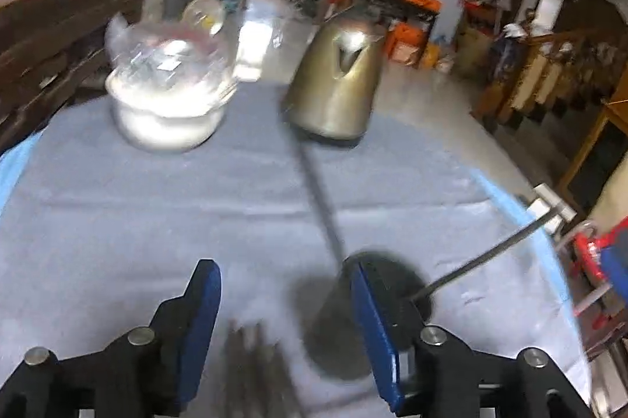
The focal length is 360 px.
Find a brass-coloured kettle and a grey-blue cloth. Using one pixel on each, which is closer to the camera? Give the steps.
Brass-coloured kettle: at (330, 94), depth ≈ 55.0 cm
Grey-blue cloth: at (104, 230), depth ≈ 34.5 cm
Comparison: 34.5 < 55.0
Answer: grey-blue cloth
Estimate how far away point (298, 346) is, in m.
0.300
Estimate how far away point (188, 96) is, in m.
0.424
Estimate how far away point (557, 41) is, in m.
2.328
